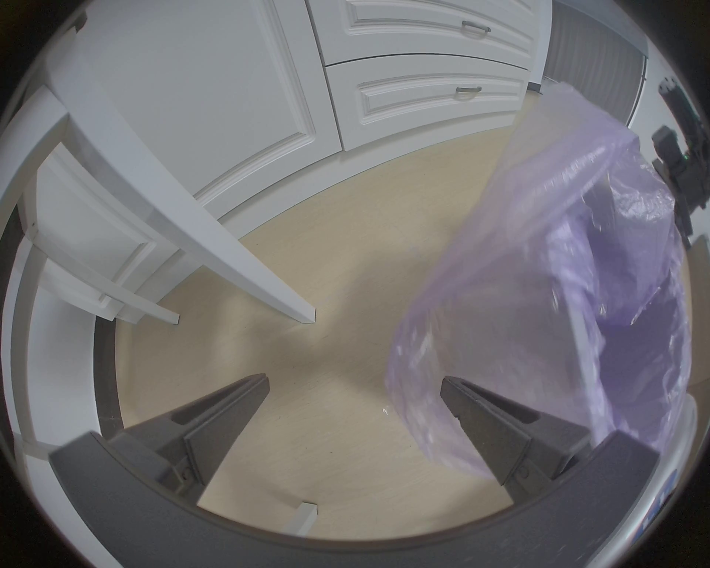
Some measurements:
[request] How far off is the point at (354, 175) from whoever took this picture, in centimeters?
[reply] About 45.0 cm from the camera.
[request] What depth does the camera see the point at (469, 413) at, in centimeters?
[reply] Depth: 6.5 cm.
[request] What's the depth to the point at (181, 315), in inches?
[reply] Around 14.6 in.
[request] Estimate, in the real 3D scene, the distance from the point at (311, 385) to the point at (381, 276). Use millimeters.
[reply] I'd say 214 mm.
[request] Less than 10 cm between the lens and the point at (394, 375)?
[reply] No.
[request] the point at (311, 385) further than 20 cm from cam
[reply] Yes.
